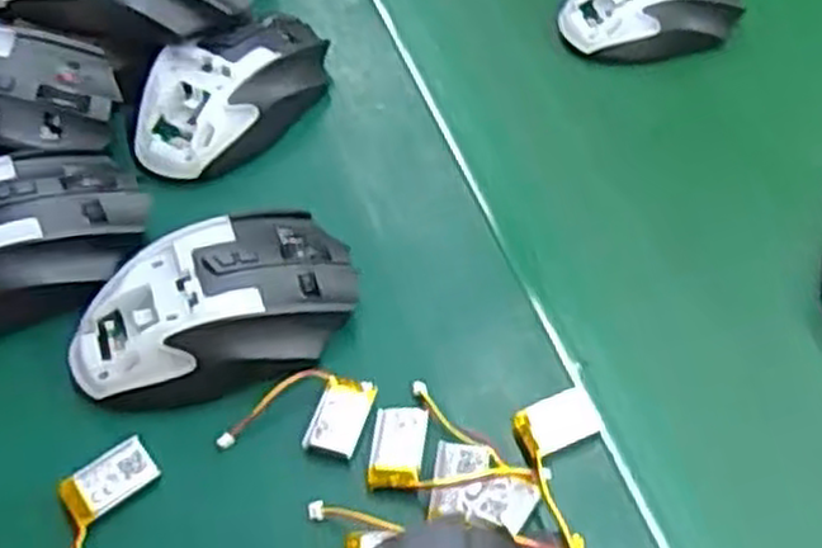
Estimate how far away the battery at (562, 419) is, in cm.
37.3
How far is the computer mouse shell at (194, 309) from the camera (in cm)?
38.4
